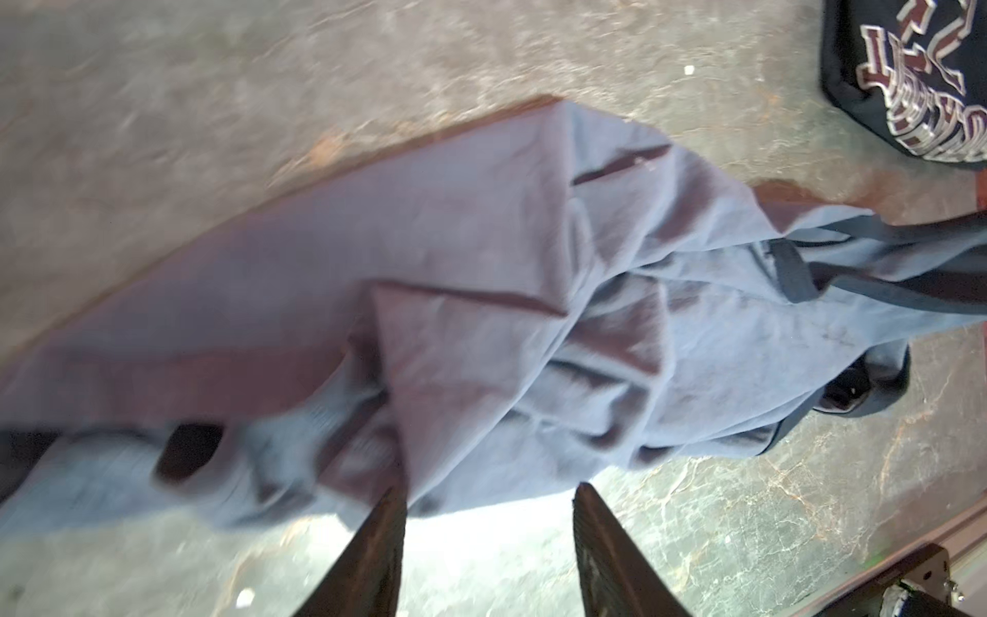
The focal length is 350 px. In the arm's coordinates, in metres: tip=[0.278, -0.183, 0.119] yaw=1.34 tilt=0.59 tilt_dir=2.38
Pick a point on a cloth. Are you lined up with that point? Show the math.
Cloth: at (532, 305)
Where the gripper would land: (447, 444)
Error right in the image: about 0.045 m
Error up in the image: about 0.055 m
Image right, in the arm's axes = (cos(yaw), sin(yaw)) = (cos(1.34), sin(1.34)) = (0.229, 0.973)
Image up, in the arm's axes = (-sin(yaw), cos(yaw)) = (-0.973, 0.229)
Move = error right * image right + error up * image up = 0.045 * (0.229, 0.973) + 0.055 * (-0.973, 0.229) = (-0.043, 0.056) m
Target = tip + move = (0.278, -0.183) + (-0.043, 0.056) = (0.235, -0.127) m
Distance to move = sqrt((-0.043)^2 + 0.056^2) = 0.071 m
Lined up (within 0.02 m)? 0.071 >= 0.02, so no
